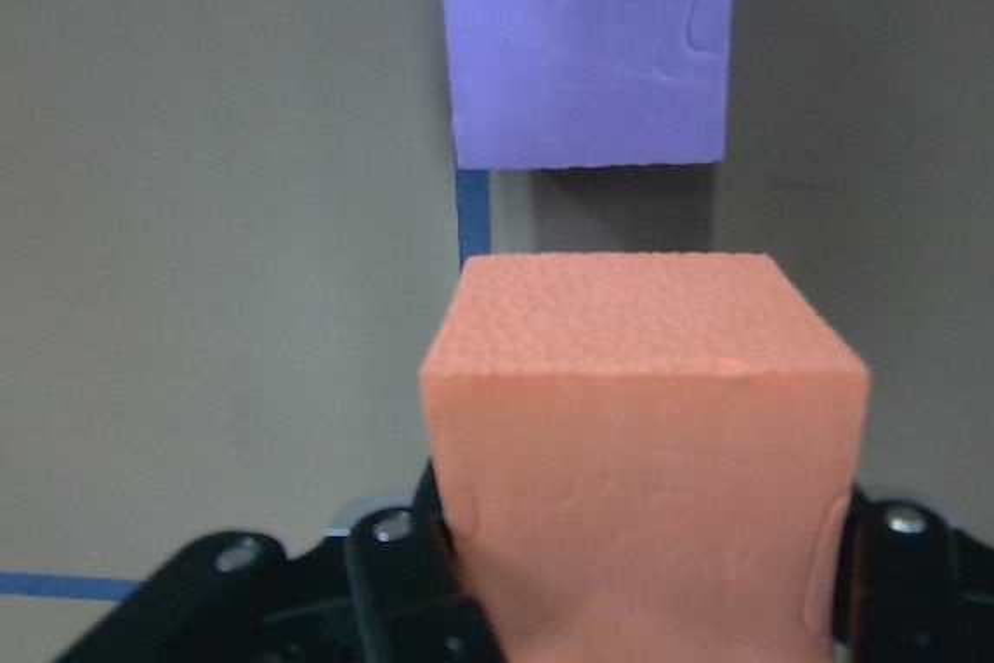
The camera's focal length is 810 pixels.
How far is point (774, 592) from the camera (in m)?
0.115
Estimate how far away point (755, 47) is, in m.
0.226
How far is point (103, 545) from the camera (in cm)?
28.7
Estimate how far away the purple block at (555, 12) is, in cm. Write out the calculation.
Real size: about 5.8 cm
Edges: (446, 17), (730, 5)
Apparent size = sqrt((730 - 446)^2 + (17 - 5)^2) = 284 px
Distance from the camera = focal length * real size / apparent size = 810 * 5.8 / 284 = 16.5 cm
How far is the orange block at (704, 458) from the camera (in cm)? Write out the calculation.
Real size: about 5.7 cm
Edges: (434, 458), (857, 458)
Apparent size = 857 - 434 = 423 px
Distance from the camera = focal length * real size / apparent size = 810 * 5.7 / 423 = 10.9 cm
